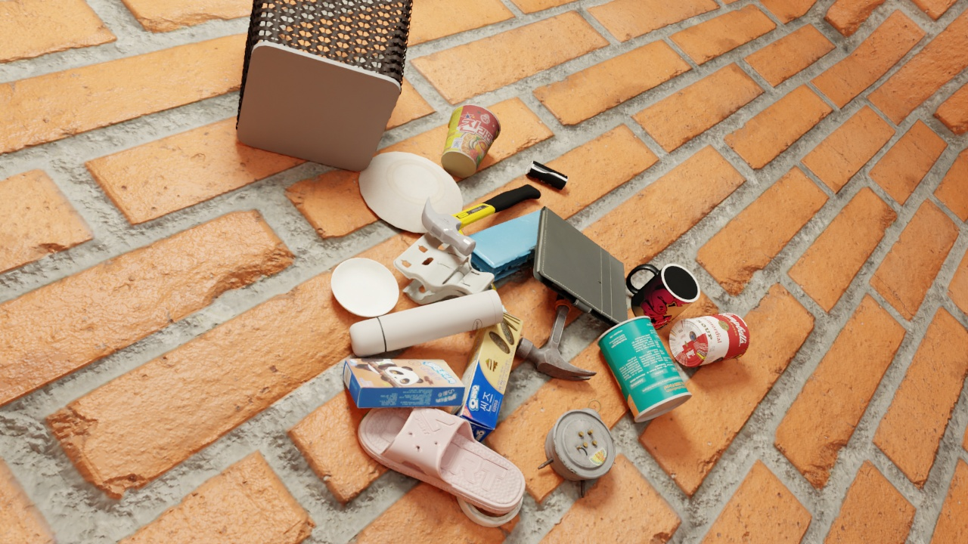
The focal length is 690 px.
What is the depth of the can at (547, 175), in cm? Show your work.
Endpoints: (529, 167), (566, 184)
Real span ~ 8.1 cm
Span in pixels = sqrt((566 - 529)**2 + (184 - 167)**2) = 41 px
Distance from the camera = focal length * real span / span in pixels = 690 * 8.1 / 41 = 136.3 cm
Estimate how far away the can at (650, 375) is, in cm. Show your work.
Endpoints: (619, 323), (665, 413)
Real span ~ 16.7 cm
Span in pixels = sqrt((665 - 619)**2 + (413 - 323)**2) = 101 px
Distance from the camera = focal length * real span / span in pixels = 690 * 16.7 / 101 = 114.1 cm
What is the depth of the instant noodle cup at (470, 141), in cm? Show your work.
Endpoints: (484, 108), (448, 172)
Real span ~ 13.8 cm
Span in pixels = sqrt((484 - 448)**2 + (172 - 108)**2) = 73 px
Distance from the camera = focal length * real span / span in pixels = 690 * 13.8 / 73 = 130.4 cm
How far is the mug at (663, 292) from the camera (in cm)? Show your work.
Endpoints: (627, 288), (699, 288)
Real span ~ 13.2 cm
Span in pixels = 699 - 627 = 72 px
Distance from the camera = focal length * real span / span in pixels = 690 * 13.2 / 72 = 126.5 cm
